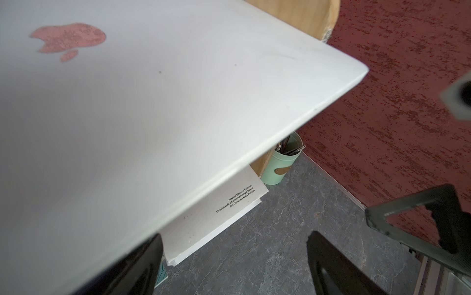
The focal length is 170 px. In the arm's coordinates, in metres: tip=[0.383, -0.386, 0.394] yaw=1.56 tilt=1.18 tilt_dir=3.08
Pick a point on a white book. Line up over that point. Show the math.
White book: pixel (234, 198)
Where the gripper would land: (214, 282)
Error right in the picture ~ 0.015 m
Error up in the picture ~ 0.079 m
Picture right, in the arm's axes = (cos(yaw), sin(yaw)) = (cos(1.56), sin(1.56)) = (0.011, 1.000)
Picture up, in the arm's axes = (-sin(yaw), cos(yaw)) = (-1.000, 0.011)
Move = error right * picture right + error up * picture up = 0.015 * (0.011, 1.000) + 0.079 * (-1.000, 0.011) = (-0.079, 0.016) m
Goal = tip + move = (0.383, -0.386) + (-0.079, 0.016) = (0.304, -0.370) m
Length of the move = sqrt((-0.079)**2 + 0.016**2) = 0.081 m
Already lined up (within 0.02 m)? 0.081 >= 0.02, so no
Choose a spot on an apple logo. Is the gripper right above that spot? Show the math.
Apple logo: pixel (66, 37)
Where the gripper would land: (214, 282)
Error right in the picture ~ -0.126 m
Error up in the picture ~ 0.107 m
Picture right, in the arm's axes = (cos(yaw), sin(yaw)) = (cos(1.56), sin(1.56)) = (0.011, 1.000)
Picture up, in the arm's axes = (-sin(yaw), cos(yaw)) = (-1.000, 0.011)
Move = error right * picture right + error up * picture up = -0.126 * (0.011, 1.000) + 0.107 * (-1.000, 0.011) = (-0.108, -0.125) m
Goal = tip + move = (0.383, -0.386) + (-0.108, -0.125) = (0.275, -0.511) m
Length of the move = sqrt((-0.108)**2 + (-0.125)**2) = 0.165 m
Lined up (within 0.02 m)? 0.165 >= 0.02, so no
